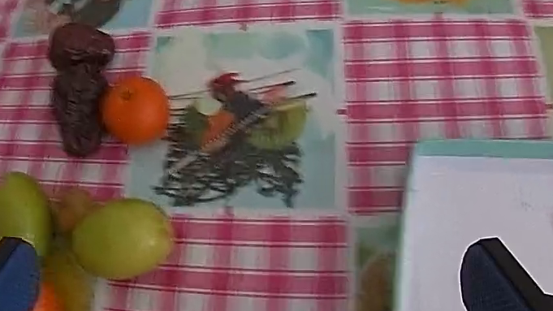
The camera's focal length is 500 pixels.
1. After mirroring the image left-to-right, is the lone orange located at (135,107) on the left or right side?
Right
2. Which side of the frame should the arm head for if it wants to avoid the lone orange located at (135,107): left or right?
Right
